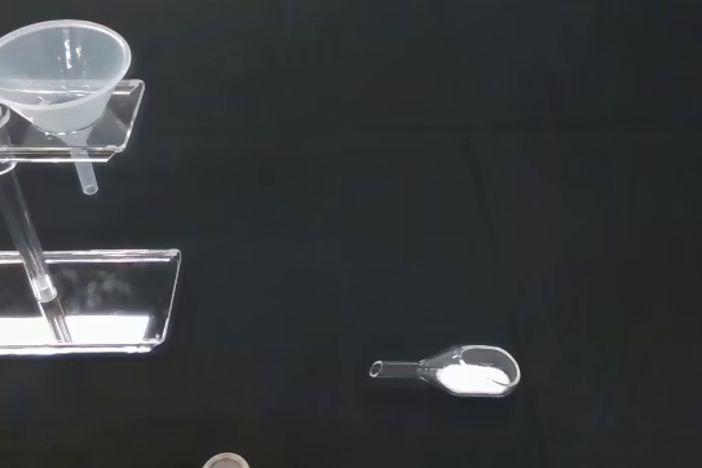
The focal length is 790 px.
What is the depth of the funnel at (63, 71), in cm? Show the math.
Actual size ≈ 8.0 cm
Edges: (6, 35), (107, 100)
Apparent size = sqrt((107 - 6)^2 + (100 - 35)^2) = 120 px
Distance from the camera = focal length * actual size / apparent size = 790 * 8.0 / 120 = 52.7 cm
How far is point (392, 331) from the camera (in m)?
0.615
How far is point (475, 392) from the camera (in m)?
0.570
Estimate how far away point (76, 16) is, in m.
0.983
